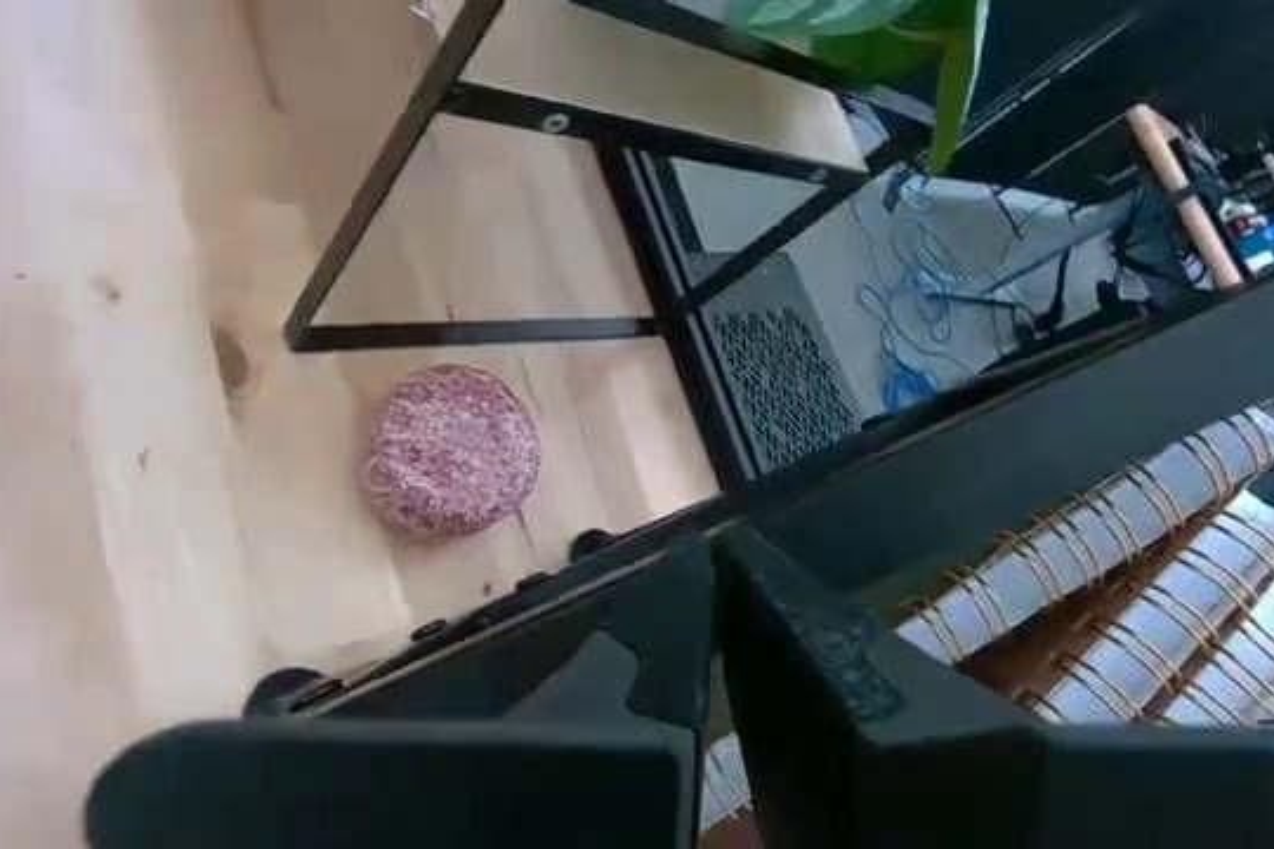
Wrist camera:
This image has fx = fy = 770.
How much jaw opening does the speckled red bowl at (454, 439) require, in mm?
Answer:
62 mm.
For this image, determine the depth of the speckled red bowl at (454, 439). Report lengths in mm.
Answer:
273 mm.
